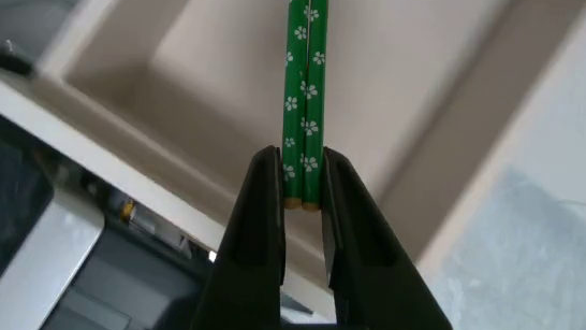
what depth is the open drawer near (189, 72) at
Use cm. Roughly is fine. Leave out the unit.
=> 40
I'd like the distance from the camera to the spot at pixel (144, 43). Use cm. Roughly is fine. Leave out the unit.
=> 35
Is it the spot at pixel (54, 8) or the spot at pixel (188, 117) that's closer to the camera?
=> spot at pixel (188, 117)
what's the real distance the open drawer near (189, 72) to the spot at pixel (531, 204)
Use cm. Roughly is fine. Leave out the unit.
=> 81
